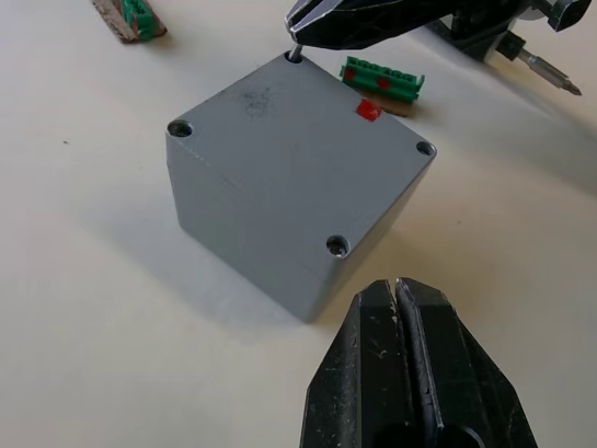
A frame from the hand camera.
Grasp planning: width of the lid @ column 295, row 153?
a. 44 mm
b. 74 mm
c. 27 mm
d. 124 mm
b
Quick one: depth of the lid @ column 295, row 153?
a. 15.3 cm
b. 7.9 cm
a
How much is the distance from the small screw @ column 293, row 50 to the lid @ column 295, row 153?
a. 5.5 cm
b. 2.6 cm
a
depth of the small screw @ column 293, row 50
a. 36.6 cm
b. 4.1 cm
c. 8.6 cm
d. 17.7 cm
d
